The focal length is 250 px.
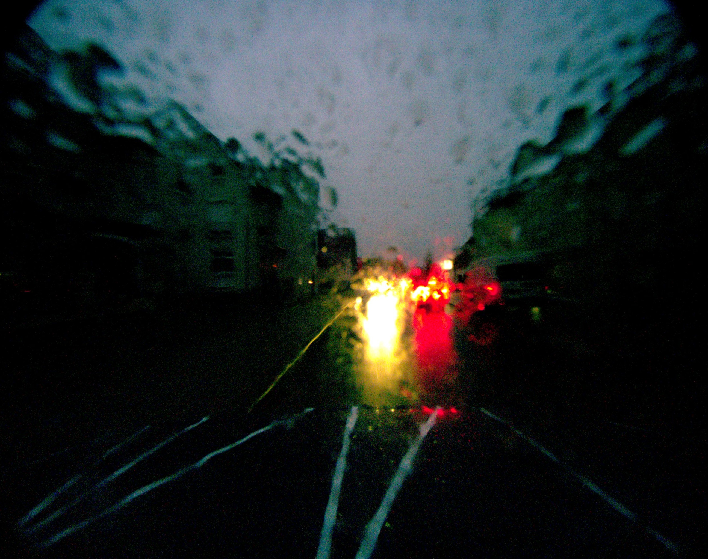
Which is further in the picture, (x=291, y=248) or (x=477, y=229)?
(x=477, y=229)

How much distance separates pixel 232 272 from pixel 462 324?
14511 millimetres

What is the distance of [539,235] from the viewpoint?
1459 centimetres

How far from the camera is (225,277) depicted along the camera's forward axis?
16.8m

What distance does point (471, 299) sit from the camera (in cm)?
1379

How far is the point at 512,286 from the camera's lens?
10143mm

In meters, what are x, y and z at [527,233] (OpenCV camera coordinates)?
(10.99, -3.10, 15.89)

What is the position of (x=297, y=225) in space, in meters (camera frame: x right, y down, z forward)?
(-4.60, -4.49, 19.74)

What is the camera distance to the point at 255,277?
17.0m

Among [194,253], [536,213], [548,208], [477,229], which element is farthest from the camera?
[477,229]

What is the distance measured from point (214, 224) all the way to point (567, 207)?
20.3m

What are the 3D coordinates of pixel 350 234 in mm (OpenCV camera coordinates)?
(-724, -6701, 34529)

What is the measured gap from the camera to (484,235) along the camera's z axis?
23546 millimetres

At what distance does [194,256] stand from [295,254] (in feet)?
22.3

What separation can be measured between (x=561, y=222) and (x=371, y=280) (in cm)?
3535

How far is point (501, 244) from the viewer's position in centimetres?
2009

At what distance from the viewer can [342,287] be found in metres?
33.0

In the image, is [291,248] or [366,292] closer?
[291,248]

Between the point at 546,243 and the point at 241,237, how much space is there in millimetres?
18533

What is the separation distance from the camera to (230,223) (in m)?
16.6

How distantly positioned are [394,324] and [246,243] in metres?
12.0

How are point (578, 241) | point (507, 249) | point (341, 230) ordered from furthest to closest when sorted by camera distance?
1. point (341, 230)
2. point (507, 249)
3. point (578, 241)

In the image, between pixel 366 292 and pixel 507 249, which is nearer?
pixel 507 249
